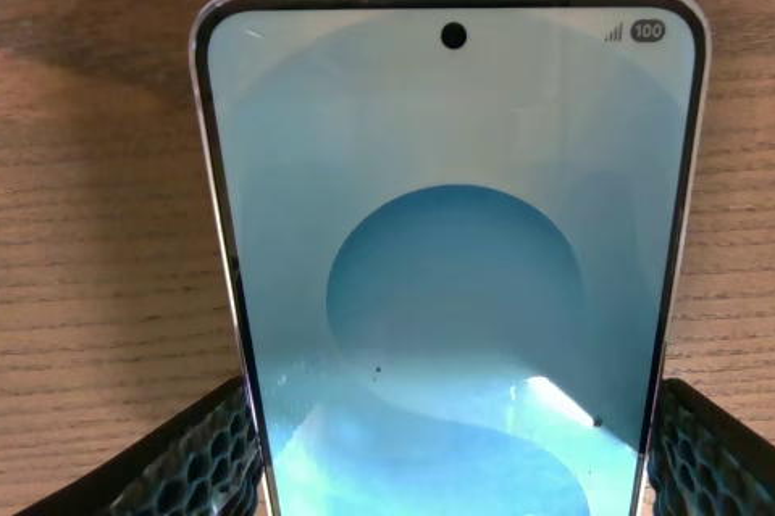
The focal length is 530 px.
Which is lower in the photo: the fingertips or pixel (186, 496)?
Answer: pixel (186, 496)
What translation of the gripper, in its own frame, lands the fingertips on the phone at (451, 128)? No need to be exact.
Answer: right: 0 cm; up: 5 cm; forward: 0 cm
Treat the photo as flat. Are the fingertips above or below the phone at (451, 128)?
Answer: below
